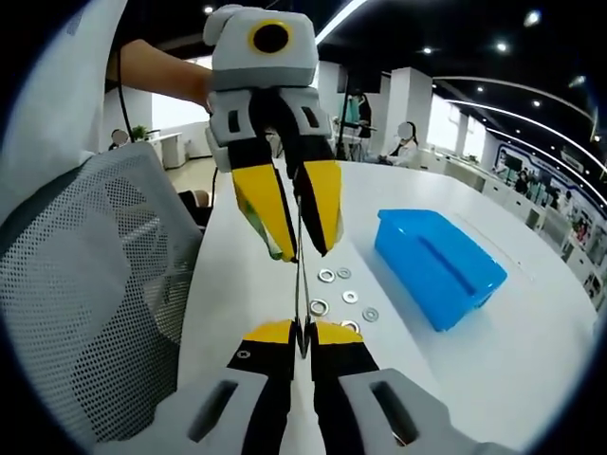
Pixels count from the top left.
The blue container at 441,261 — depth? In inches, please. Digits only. 9.6
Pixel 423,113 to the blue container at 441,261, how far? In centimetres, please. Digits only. 456.9
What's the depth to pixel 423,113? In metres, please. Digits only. 3.191
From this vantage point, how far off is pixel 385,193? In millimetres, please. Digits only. 469
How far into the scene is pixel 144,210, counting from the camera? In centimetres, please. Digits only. 17.9
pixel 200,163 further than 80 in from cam yes
